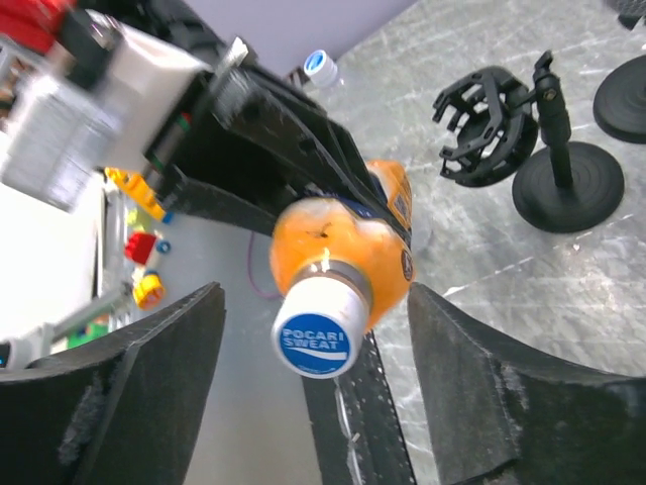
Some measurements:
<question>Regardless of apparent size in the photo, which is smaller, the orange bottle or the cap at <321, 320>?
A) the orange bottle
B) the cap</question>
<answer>B)</answer>
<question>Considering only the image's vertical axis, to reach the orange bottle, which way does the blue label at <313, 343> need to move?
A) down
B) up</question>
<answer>B)</answer>
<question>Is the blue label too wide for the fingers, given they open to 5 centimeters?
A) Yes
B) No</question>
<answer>B)</answer>
